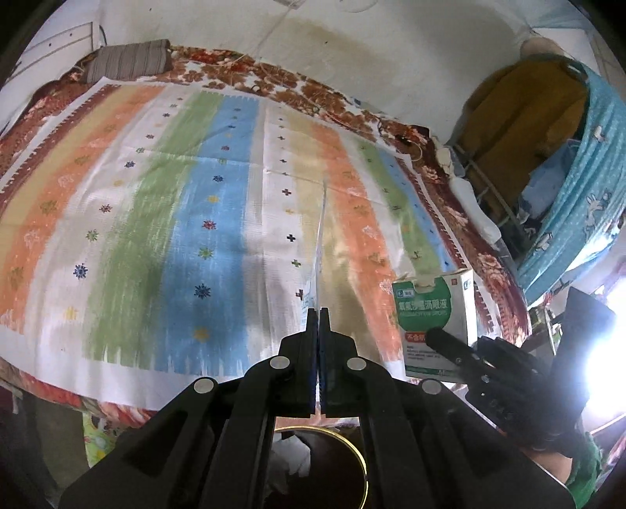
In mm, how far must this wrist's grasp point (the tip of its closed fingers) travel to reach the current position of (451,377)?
138

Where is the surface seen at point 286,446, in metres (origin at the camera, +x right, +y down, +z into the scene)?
(-0.061, 0.382, 0.379)

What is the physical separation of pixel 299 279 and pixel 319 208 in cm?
19.2

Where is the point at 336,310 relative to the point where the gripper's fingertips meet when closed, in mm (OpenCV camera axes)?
(31, 45, 237)

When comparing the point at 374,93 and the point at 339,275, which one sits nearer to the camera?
the point at 339,275

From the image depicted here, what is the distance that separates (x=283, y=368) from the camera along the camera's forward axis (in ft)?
0.25

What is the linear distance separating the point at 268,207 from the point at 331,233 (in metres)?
0.13

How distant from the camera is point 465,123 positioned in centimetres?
104.9

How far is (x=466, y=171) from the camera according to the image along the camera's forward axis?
1.10 metres

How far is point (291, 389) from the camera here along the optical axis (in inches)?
2.78

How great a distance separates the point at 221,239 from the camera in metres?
0.35

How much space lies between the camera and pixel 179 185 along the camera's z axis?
14.38 inches

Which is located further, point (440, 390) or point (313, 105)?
point (313, 105)

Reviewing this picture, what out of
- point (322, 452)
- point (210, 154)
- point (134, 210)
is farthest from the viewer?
point (210, 154)

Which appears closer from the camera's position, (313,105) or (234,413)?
(234,413)

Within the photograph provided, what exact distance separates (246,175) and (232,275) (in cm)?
23.4

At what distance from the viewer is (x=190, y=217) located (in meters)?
0.34

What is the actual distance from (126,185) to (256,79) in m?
0.75

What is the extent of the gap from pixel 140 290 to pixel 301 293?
9.04 inches

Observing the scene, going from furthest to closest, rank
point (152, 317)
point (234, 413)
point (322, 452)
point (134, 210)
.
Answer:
point (322, 452), point (134, 210), point (152, 317), point (234, 413)

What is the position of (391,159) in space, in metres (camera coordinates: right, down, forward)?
(0.313, -0.419, 0.915)

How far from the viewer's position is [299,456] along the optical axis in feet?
1.23

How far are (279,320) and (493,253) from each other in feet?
3.08

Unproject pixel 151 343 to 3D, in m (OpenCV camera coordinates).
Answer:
(-0.192, 0.099, 0.218)

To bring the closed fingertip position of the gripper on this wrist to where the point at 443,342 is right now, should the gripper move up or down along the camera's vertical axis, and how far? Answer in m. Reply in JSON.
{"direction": "down", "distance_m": 0.031}

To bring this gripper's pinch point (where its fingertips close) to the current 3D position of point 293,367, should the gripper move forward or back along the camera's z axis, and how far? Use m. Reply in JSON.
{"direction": "back", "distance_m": 0.051}

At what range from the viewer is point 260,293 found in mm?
325
